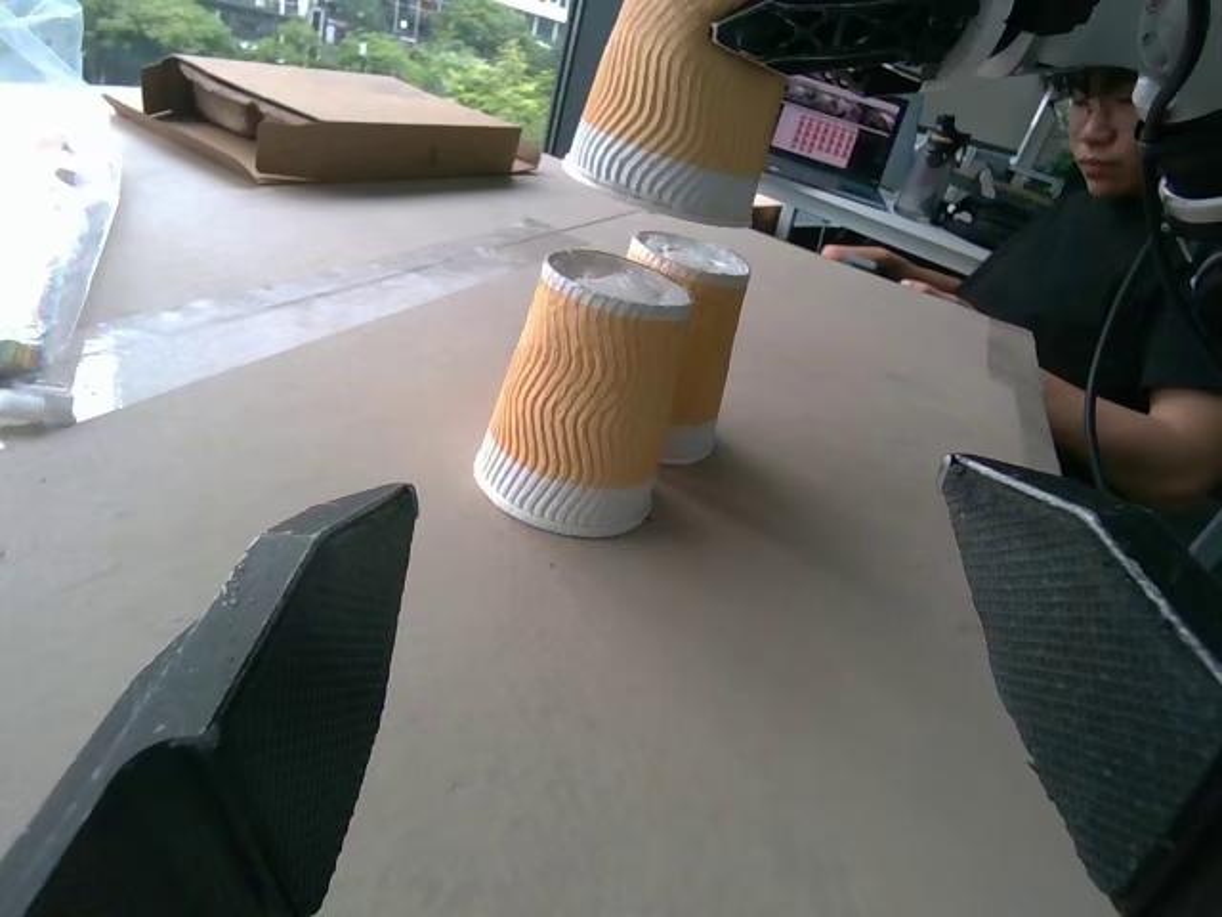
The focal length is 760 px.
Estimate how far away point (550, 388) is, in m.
0.252
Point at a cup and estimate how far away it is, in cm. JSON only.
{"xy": [569, 449], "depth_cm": 25.8}
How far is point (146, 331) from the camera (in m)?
0.320
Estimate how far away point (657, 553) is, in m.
0.280
